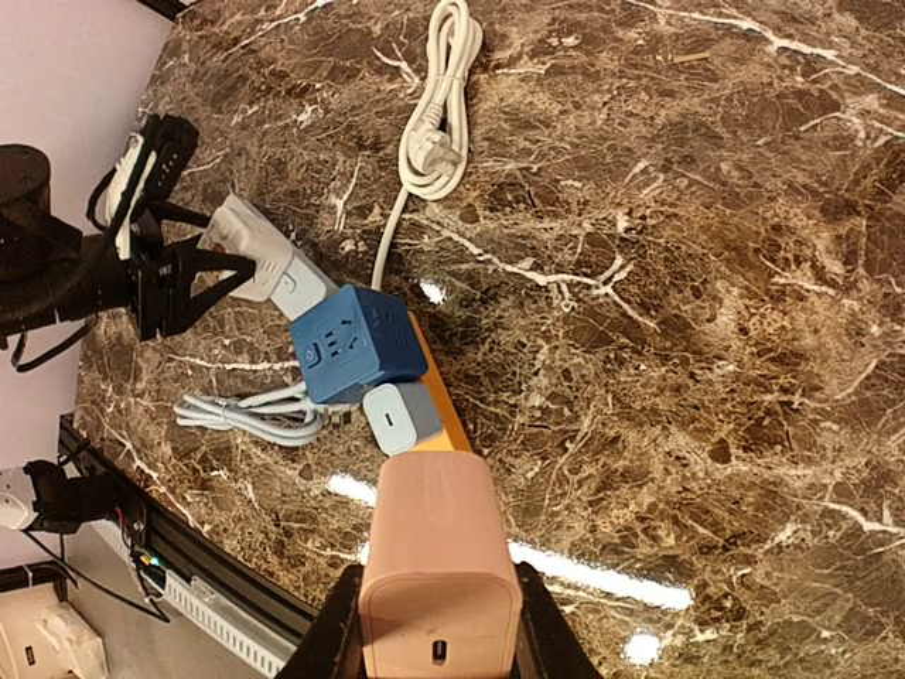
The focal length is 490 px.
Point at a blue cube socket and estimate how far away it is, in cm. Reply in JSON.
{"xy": [357, 343], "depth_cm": 28.6}
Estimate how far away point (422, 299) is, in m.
0.373
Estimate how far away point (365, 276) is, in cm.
39.6
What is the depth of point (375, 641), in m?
0.073
